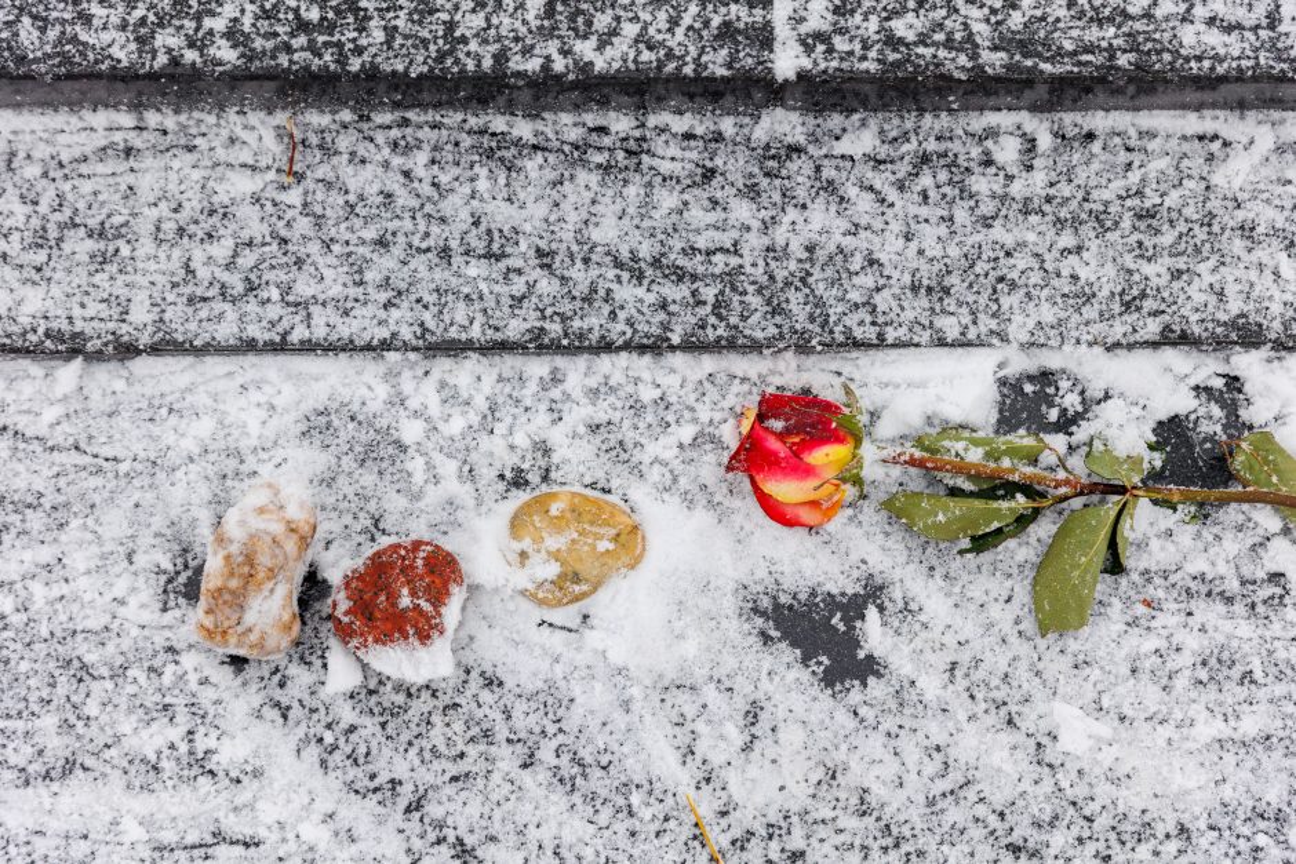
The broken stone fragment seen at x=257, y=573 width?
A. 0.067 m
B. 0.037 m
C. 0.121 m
B. 0.037 m
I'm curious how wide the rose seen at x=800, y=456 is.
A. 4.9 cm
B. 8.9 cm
A. 4.9 cm
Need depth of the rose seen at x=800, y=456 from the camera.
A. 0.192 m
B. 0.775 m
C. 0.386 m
C. 0.386 m
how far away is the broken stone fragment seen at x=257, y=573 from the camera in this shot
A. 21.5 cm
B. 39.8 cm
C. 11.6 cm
B. 39.8 cm
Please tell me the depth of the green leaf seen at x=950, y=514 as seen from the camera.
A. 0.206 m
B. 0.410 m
B. 0.410 m
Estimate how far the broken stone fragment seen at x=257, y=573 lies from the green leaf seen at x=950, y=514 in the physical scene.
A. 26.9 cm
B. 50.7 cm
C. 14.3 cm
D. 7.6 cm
A. 26.9 cm
